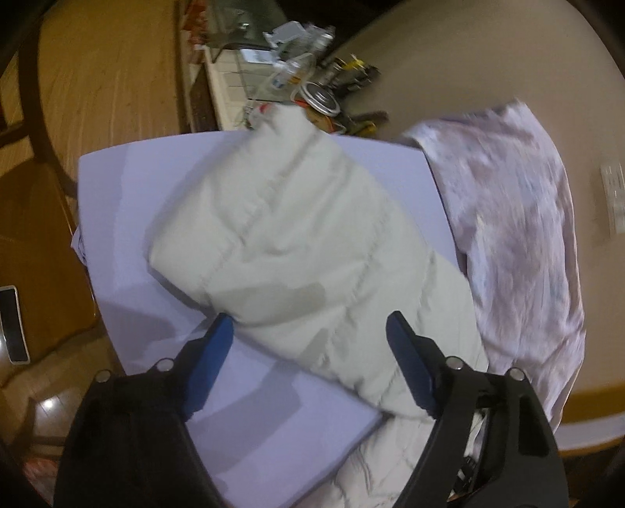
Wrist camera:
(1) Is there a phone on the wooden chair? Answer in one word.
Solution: Yes
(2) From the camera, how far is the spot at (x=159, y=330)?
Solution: It's about 11.1 centimetres away.
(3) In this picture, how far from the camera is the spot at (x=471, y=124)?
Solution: Depth: 37.6 centimetres.
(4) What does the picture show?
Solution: A robot gripper is positioned over a quilted off-white garment or cloth lying on a white surface, with a wooden chair and some clutter nearby.
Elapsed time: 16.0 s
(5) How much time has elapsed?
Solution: The elapsed time is 16.0 s.
